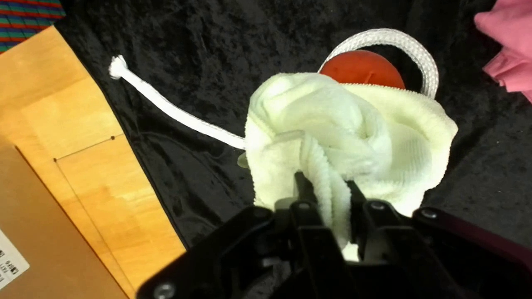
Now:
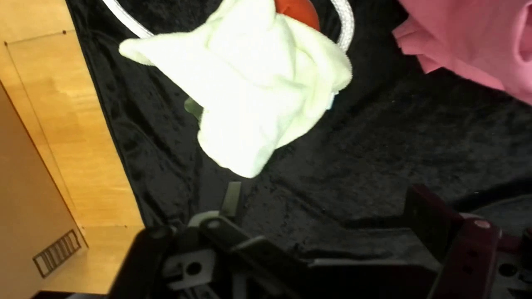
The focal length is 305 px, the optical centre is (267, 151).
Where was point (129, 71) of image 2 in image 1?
[186, 164]
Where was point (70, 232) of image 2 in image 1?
out of view
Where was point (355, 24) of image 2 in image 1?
[438, 71]
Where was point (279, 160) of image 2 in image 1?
hidden
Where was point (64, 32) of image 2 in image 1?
[112, 138]
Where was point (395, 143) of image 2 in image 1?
[507, 187]
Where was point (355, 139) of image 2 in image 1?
[457, 190]
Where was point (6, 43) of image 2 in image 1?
[55, 159]
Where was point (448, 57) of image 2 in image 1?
out of view
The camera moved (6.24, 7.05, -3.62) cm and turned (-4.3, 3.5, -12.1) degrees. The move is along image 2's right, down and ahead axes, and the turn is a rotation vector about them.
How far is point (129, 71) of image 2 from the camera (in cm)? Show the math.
Match in image 1: (186, 164)
Lens distortion: small
Corrected for the turn = (186, 164) rotated by (4.3, -3.5, 12.1) degrees = (167, 122)
Parallax in y = 122 - 71 = 51 px
Pixels from centre = 122 - 151 = -29 px
Depth = (focal length × move down - pixels from centre × move ahead) / parallax = (305 × 7.05 - (-29) × (-3.62)) / 51 = (2150.25 - 104.98) / 51 = 2045.27 / 51 = 40.1 cm
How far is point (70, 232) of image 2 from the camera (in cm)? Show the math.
Match in image 1: out of view, so can't triangulate
Estimated depth ≈ 51.5 cm
